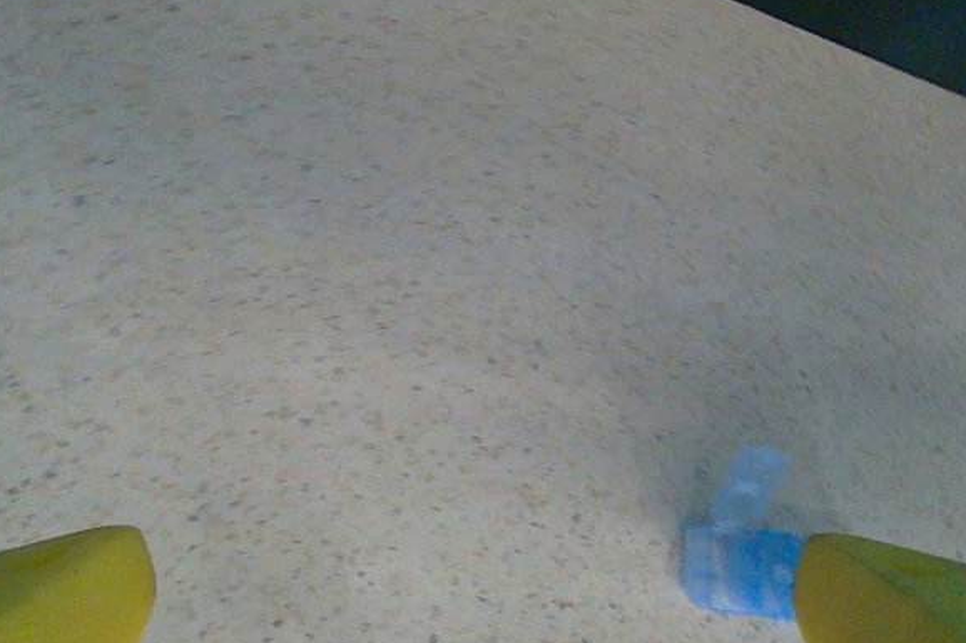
Prompt: How much lateral travel brings the tool tip in line with the pill box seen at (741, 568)?
Response: right: 0.127 metres

Prompt: What's the remaining forward stroke to the pill box?
Response: 0.154 metres

